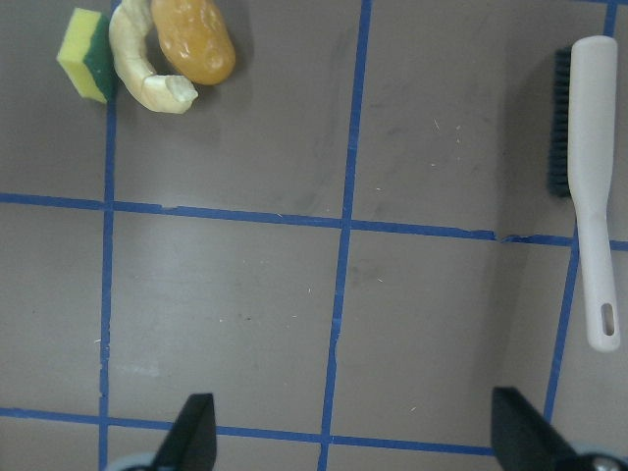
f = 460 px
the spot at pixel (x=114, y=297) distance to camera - 48.1 centimetres
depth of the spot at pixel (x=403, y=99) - 44.7 centimetres
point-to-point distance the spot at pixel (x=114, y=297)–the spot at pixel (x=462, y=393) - 38.5 centimetres
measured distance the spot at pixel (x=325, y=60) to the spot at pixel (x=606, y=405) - 47.0 centimetres
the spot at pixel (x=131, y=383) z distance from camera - 49.4 centimetres
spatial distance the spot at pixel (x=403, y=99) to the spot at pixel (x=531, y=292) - 23.8 centimetres
